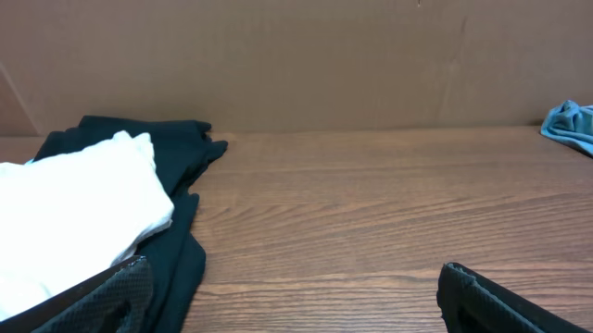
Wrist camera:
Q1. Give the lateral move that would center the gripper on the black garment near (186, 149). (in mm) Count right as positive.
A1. -175

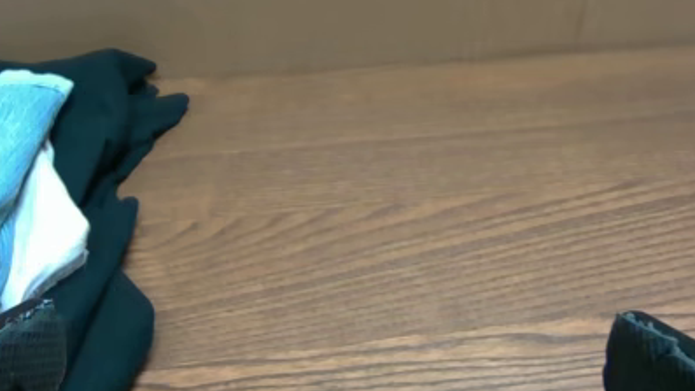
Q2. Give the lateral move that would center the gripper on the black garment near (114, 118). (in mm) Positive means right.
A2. -179

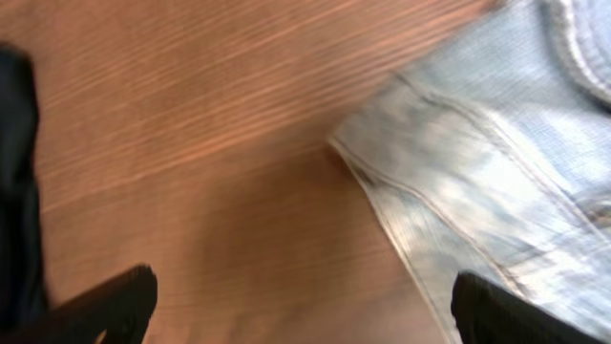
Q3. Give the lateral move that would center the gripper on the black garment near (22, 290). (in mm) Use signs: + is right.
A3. -173

